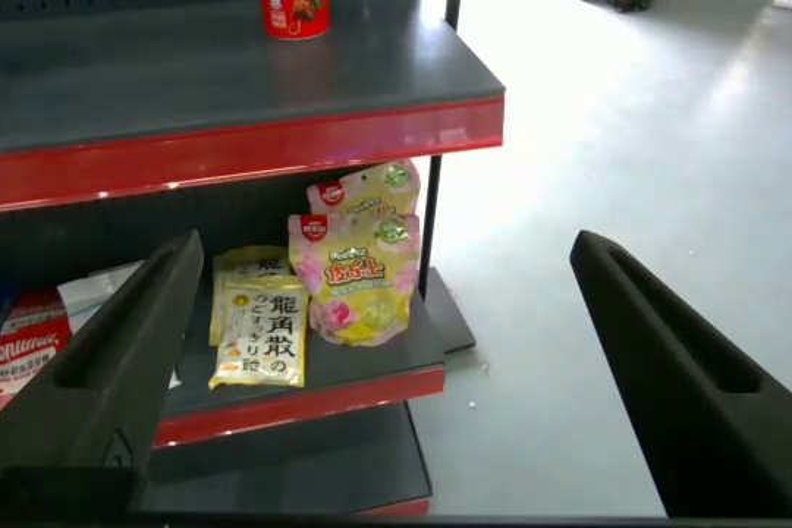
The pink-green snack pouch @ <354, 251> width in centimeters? 15.8 cm
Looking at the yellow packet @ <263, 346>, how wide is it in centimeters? 12.0 cm
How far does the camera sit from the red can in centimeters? 46.4 cm
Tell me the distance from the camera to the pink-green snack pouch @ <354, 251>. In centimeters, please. 64.6 cm
